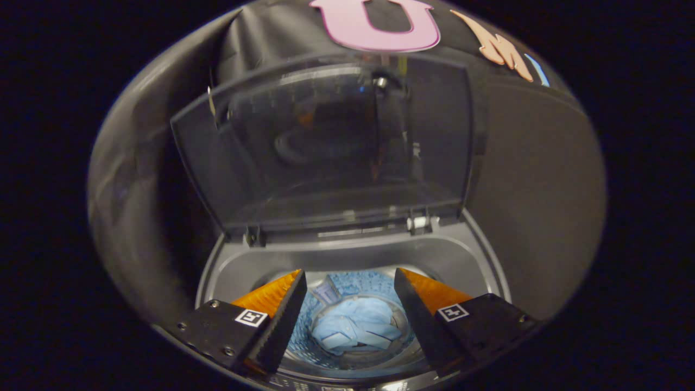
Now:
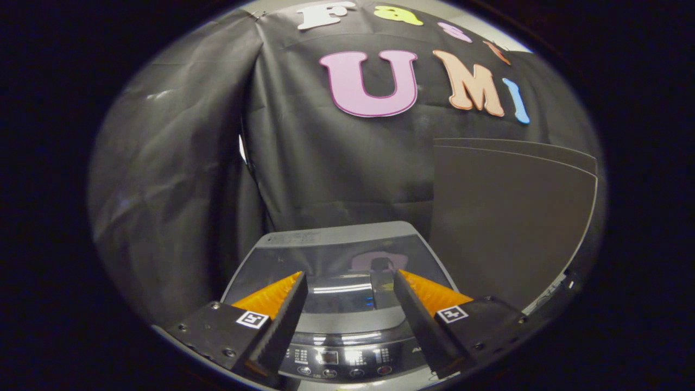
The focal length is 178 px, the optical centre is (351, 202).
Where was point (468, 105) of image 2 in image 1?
[500, 60]
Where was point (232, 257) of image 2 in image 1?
[214, 243]
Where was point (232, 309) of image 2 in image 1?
on the gripper
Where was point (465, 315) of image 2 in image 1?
on the gripper
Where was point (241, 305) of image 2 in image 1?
on the gripper
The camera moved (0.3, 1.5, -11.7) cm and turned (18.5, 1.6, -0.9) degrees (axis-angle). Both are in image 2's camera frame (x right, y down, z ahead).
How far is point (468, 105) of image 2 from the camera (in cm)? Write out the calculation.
Match in image 1: (500, 60)
Lens distortion: too large to triangulate
Depth by eye ≈ 38.4 cm
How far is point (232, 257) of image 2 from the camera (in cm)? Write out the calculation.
Match in image 1: (214, 243)
Lens distortion: too large to triangulate
Depth by eye ≈ 32.6 cm
